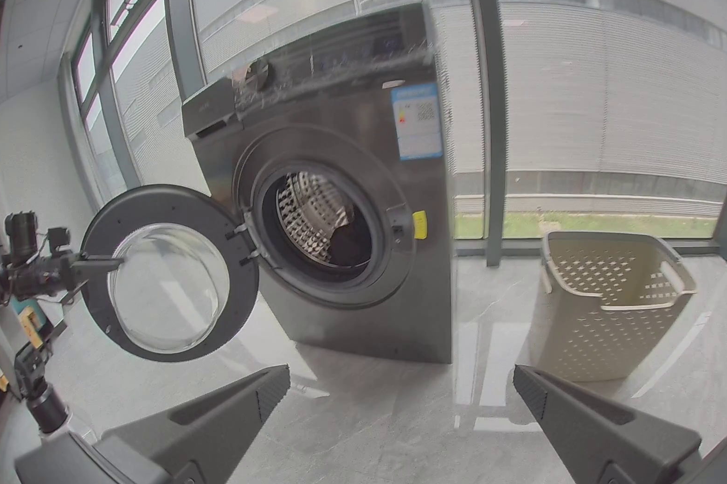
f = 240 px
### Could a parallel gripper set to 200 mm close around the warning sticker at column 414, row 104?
Yes

